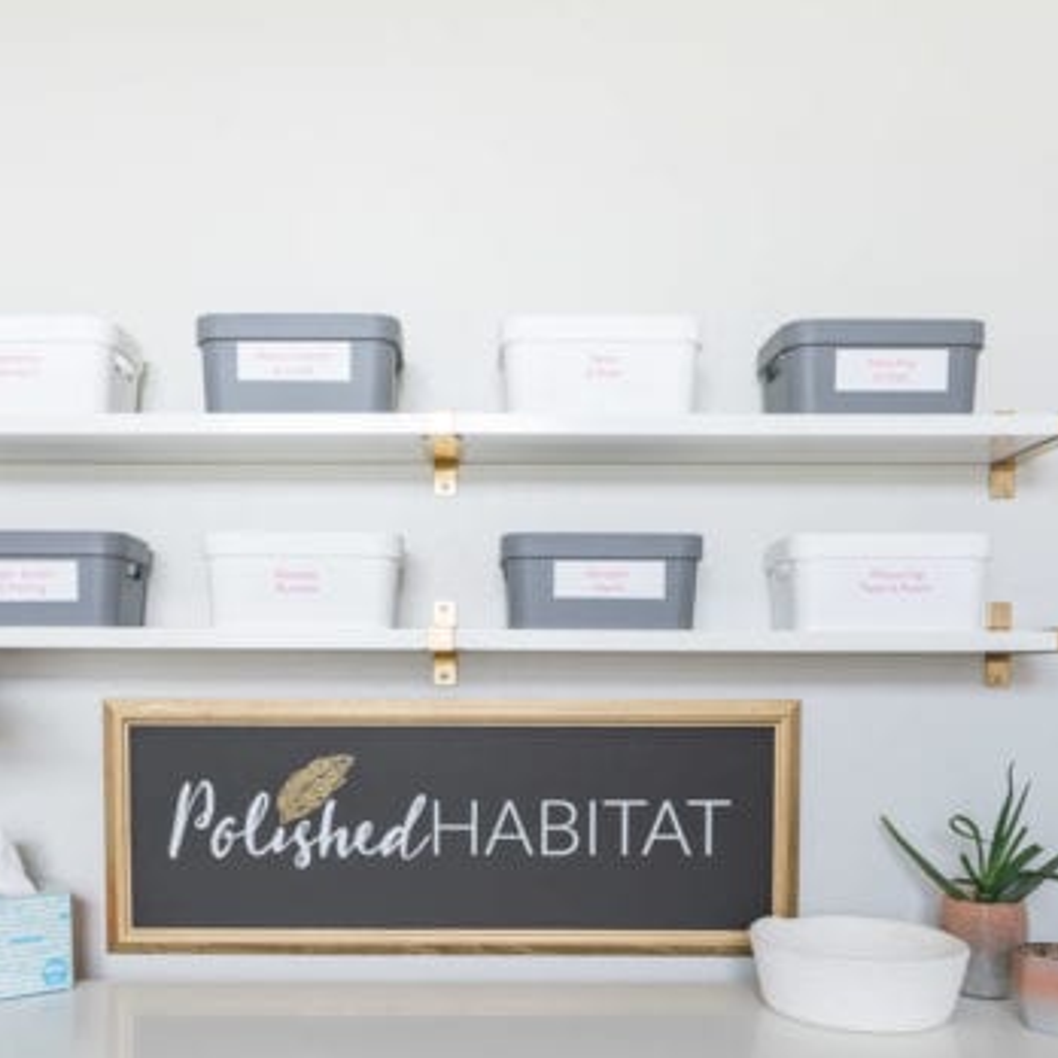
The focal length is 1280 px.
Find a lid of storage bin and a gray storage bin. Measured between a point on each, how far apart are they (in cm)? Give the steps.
Lid of storage bin: pixel (880, 545), depth ≈ 140.0 cm
Gray storage bin: pixel (871, 366), depth ≈ 138.9 cm
Difference across the image ≈ 19.4 cm
Depth difference = 140.0 - 138.9 = 1.1 cm
Distance = √(difference across the image² + depth difference²) = √(19.4² + 1.1²) = 19.4 cm
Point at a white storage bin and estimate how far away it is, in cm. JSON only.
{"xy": [28, 366], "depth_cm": 140.4}
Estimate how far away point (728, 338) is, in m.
1.55
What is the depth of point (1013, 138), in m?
1.55
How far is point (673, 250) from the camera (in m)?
1.55
